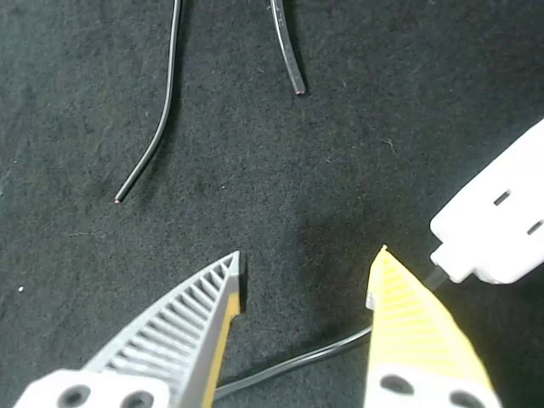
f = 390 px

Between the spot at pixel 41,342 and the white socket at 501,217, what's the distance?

19.5 cm

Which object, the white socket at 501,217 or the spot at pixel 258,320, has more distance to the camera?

the spot at pixel 258,320

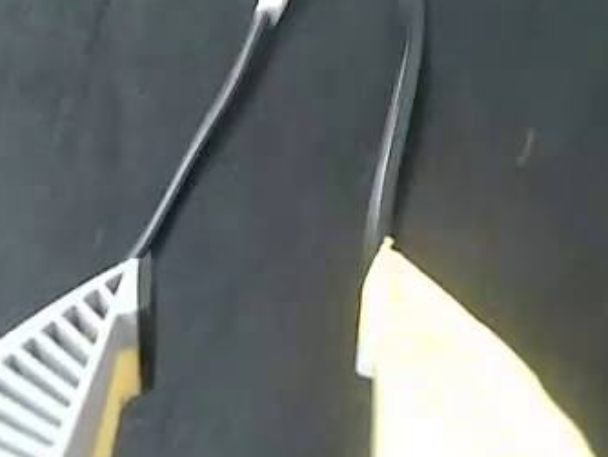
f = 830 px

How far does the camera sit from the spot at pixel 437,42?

24.4 cm

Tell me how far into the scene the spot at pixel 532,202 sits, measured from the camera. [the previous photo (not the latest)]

11.6 cm

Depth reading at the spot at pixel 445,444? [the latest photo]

9.4 cm

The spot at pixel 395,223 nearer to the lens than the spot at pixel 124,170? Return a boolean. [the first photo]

true

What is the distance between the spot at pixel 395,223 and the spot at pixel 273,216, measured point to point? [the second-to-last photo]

4.7 cm

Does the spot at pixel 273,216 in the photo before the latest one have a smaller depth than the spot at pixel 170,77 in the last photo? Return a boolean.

true

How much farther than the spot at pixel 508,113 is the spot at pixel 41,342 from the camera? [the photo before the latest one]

4.0 cm

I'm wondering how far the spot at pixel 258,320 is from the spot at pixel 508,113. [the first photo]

12.0 cm

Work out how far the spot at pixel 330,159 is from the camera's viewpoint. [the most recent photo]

22.4 cm

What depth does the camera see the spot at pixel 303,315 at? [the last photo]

20.4 cm

